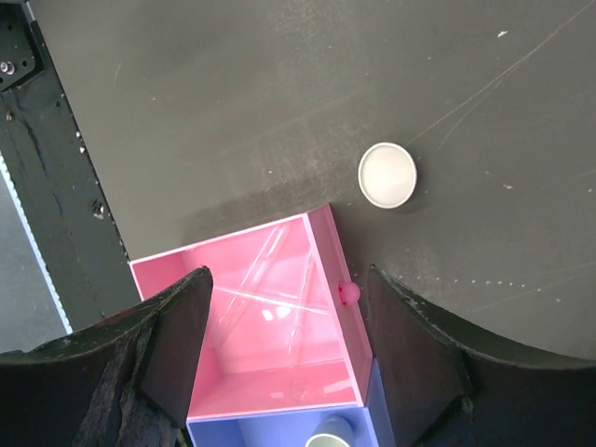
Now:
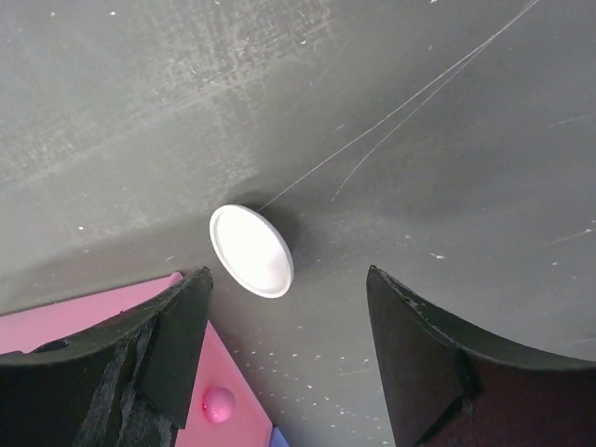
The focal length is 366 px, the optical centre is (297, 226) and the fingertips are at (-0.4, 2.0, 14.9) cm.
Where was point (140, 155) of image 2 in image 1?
[323, 122]
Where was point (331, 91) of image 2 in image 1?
[442, 82]
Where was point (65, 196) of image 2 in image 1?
[267, 150]
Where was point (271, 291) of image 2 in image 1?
[393, 204]
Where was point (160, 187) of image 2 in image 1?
[331, 142]
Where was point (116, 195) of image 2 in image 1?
[301, 148]
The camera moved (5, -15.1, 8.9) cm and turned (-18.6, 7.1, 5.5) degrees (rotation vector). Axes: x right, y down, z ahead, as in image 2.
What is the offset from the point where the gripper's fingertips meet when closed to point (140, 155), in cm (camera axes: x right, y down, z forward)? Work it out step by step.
Match in image 1: (323, 122)
Lens distortion: small
With the camera's turn undone = (323, 122) rotated by (18.6, -7.1, -5.5) degrees = (260, -25)
Shift in y = -25 - 155 = -180 px
Pixels from centre = -25 - 226 = -251 px
Depth = (focal length × move down - pixels from centre × move ahead) / shift = (366 × (-15.1) - (-251) × 8.9) / (-180) = (-5526.6 - (-2233.9)) / (-180) = -3292.7 / (-180) = 18.3 cm
Right of the camera = (x - centre x) × depth / focal length = (140 - 297) × 18.3 / 366 = -7.8 cm
Down from the camera = (y - centre y) × depth / focal length = (155 - 226) × 18.3 / 366 = -3.5 cm
Offset = (right, down, depth) - fingertips = (-7.8, -3.5, 18.3) - (-0.4, 2.0, 14.9) = (-7.4, -5.5, 3.4) cm
Would closing now pinch that exact spot? no
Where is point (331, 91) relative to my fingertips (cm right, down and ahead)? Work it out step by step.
Match in image 1: (442, 82)
Lens distortion: small
With the camera's turn undone = (442, 82) rotated by (18.6, -7.1, -5.5) degrees = (394, -86)
Shift in y = -86 - 91 = -177 px
Pixels from centre = -86 - 226 = -312 px
Depth = (focal length × move down - pixels from centre × move ahead) / shift = (366 × (-15.1) - (-312) × 8.9) / (-177) = (-5526.6 - (-2776.8)) / (-177) = -2749.8 / (-177) = 15.5 cm
Right of the camera = (x - centre x) × depth / focal length = (331 - 297) × 15.5 / 366 = 1.4 cm
Down from the camera = (y - centre y) × depth / focal length = (91 - 226) × 15.5 / 366 = -5.7 cm
Offset = (right, down, depth) - fingertips = (1.4, -5.7, 15.5) - (-0.4, 2.0, 14.9) = (1.8, -7.7, 0.6) cm
Would closing now pinch that exact spot? no
